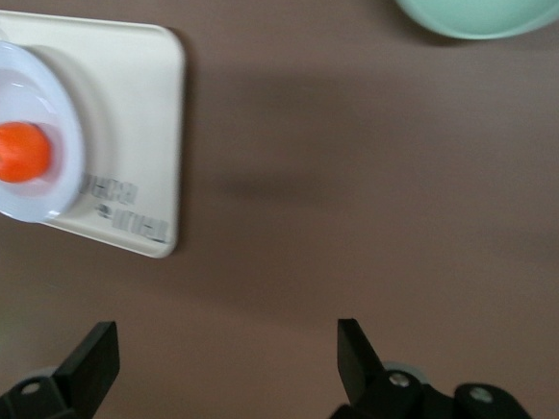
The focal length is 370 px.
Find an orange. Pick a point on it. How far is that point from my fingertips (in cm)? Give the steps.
Where the fingertips would meet: pixel (228, 325), depth ≈ 16.4 cm
Orange: pixel (14, 149), depth ≈ 43.1 cm
Ahead = object depth - fingertip depth = 43.1 - 16.4 = 26.7 cm
Right of the fingertips ≈ -26.8 cm
Down from the fingertips ≈ -10.7 cm
Distance = √(ahead² + right² + down²) = √(26.7² + (-26.8)² + (-10.7)²) = 39.3 cm
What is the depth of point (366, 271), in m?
0.38
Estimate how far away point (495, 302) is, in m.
0.35
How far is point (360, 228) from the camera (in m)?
0.37
